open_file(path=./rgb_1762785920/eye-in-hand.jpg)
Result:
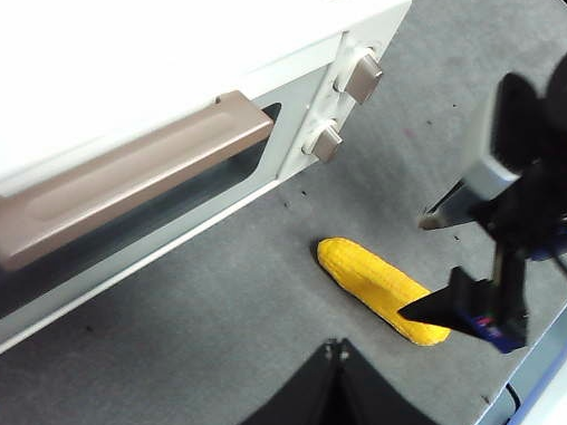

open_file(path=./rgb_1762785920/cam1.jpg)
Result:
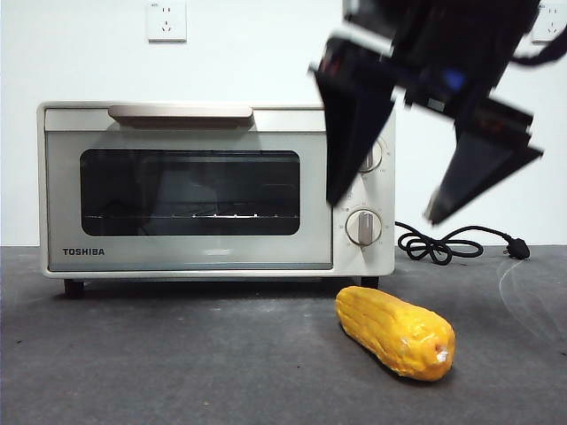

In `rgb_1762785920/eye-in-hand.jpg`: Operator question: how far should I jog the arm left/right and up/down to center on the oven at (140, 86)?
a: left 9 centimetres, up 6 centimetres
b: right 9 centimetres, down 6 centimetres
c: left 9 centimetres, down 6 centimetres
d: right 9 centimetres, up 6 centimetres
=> a: left 9 centimetres, up 6 centimetres
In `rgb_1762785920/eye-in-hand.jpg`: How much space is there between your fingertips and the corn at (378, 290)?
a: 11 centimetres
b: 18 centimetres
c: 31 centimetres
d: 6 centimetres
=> c: 31 centimetres
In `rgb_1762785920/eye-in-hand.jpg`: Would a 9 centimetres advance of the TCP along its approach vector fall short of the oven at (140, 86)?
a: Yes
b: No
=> a: Yes
